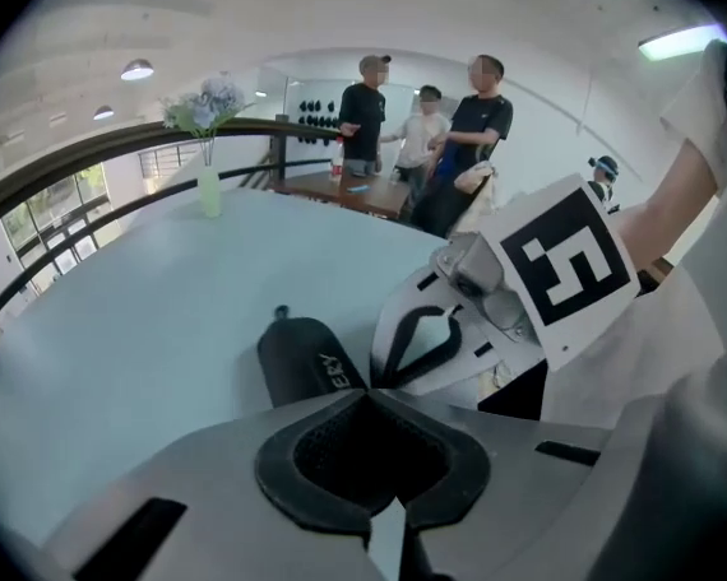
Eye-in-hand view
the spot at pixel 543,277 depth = 0.074 m
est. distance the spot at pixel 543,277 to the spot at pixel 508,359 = 0.063 m
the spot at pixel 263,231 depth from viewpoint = 0.365 m
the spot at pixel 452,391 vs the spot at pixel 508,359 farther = the spot at pixel 452,391
